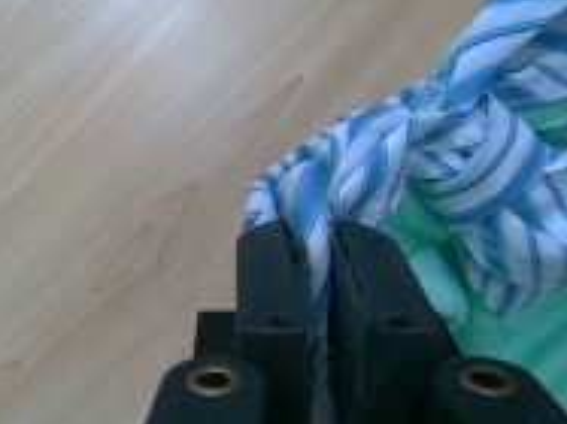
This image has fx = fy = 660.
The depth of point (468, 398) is 66 mm.
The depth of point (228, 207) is 268 mm.
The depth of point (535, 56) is 129 mm.
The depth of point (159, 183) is 277 mm.
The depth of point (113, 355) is 238 mm.
